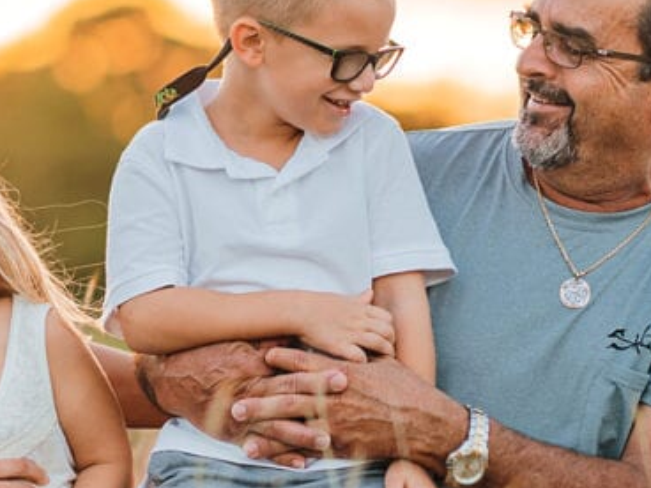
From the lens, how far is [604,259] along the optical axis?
11.9ft

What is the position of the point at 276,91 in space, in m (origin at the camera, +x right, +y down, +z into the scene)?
(-0.10, -0.30, 3.29)

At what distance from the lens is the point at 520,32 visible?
379cm

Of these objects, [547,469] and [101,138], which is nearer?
[547,469]

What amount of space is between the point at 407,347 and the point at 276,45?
653 millimetres

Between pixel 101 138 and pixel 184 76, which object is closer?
pixel 184 76

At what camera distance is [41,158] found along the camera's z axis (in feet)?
68.0

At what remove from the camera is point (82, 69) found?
69.8 feet

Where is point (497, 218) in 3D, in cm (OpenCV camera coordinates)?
(37, -5, 367)

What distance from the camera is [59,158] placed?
20.9 metres

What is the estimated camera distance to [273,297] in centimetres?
321

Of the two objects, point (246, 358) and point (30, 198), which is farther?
point (30, 198)

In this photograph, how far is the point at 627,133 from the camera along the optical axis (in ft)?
12.0

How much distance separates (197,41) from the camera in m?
19.9

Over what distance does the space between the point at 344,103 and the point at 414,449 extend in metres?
0.70

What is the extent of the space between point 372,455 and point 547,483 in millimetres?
371

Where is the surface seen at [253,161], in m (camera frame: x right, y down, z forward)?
(-0.15, -0.17, 3.33)

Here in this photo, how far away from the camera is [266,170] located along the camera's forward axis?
332 cm

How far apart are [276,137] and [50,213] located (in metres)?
1.01

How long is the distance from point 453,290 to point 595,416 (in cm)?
40

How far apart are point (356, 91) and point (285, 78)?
0.14m
